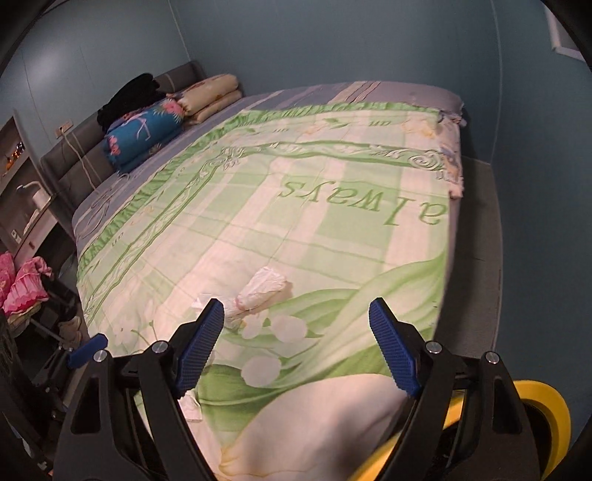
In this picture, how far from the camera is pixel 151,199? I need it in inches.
Roughly 28.7in.
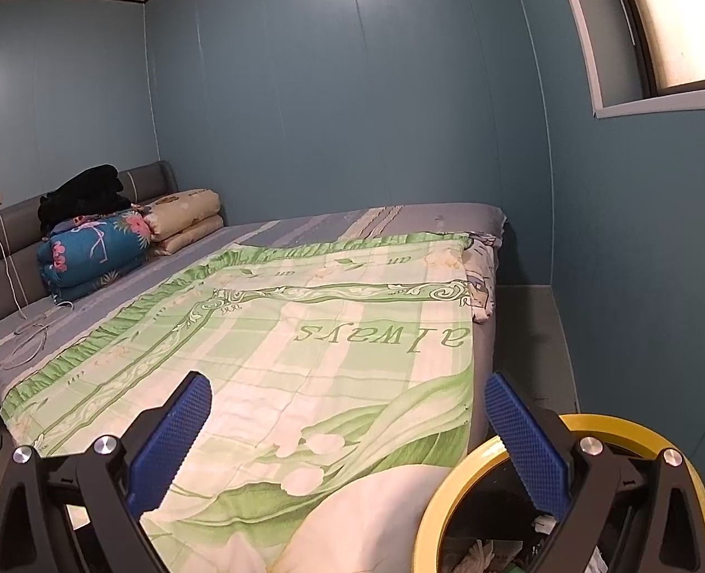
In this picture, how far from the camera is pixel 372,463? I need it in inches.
Roughly 14.4in.
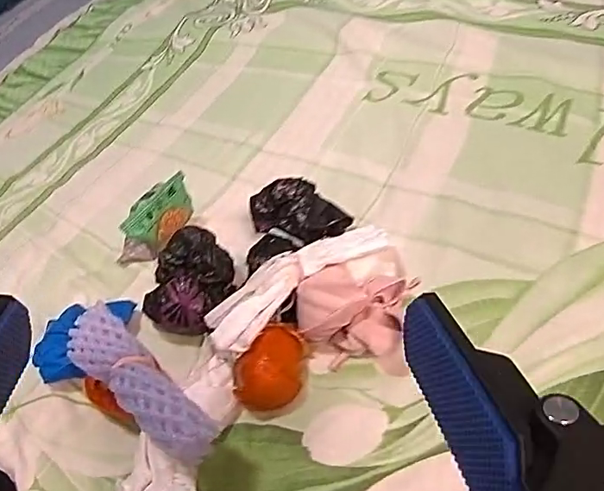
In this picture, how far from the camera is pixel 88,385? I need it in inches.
Roughly 14.4in.
